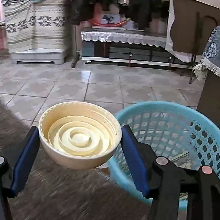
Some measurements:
From the lens, the cream ridged bowl at (79,134) is about 11.6 cm away.
From the lens, pixel (2,32) is about 181.0 cm away.
From the lens, pixel (101,23) is about 197.4 cm away.
From the lens, pixel (26,44) is about 166.8 cm away.
From the lens, pixel (142,70) is about 190.7 cm away.
From the lens, pixel (164,140) is about 41.6 cm away.
